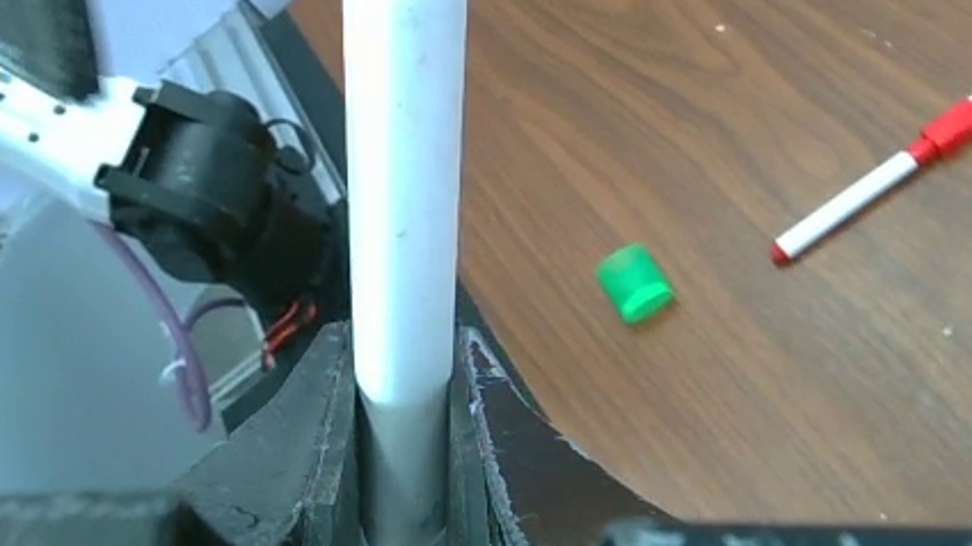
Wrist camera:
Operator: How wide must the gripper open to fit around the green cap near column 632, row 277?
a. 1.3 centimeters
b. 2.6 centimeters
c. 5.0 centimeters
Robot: b
